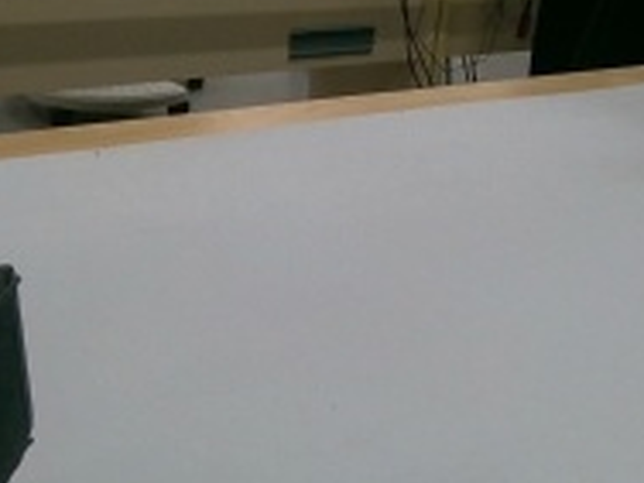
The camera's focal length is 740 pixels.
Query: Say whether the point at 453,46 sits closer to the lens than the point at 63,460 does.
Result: no
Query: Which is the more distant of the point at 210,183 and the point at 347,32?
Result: the point at 347,32
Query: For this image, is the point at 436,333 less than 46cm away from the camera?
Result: yes
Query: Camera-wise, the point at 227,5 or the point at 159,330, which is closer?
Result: the point at 159,330
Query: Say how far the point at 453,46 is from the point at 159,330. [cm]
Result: around 164.3cm
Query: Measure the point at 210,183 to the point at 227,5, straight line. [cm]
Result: around 120.5cm
